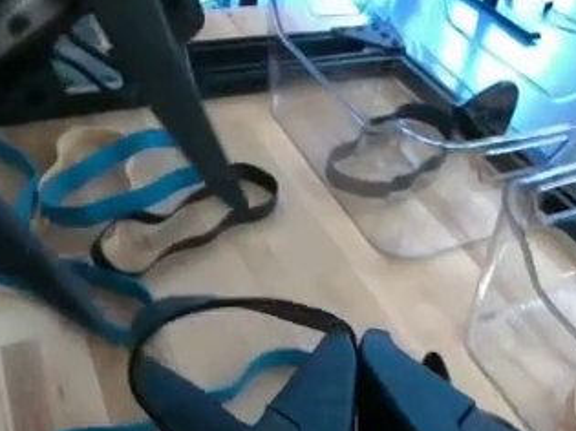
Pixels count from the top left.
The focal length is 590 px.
<question>Is the surface at x=218, y=73 more remote from the camera than the surface at x=134, y=391? Answer in JSON.</question>
<answer>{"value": true}</answer>
<question>Would you say the surface at x=8, y=338 sits under 18 inches away from the camera? Answer in JSON.</question>
<answer>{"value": true}</answer>
<question>How do the surface at x=304, y=132 and the surface at x=489, y=278 compare, which is closer to the camera? Answer in JSON.</question>
<answer>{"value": "surface at x=489, y=278"}</answer>
<question>Please tell me the depth of the surface at x=286, y=150 as seen from the camera. I need it in inches. No need to be exact. Answer in JSON.</question>
<answer>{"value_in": 20}</answer>
<question>Camera distance of the surface at x=167, y=176 (inches)? No need to be exact. Answer in JSON.</question>
<answer>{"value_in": 17}</answer>
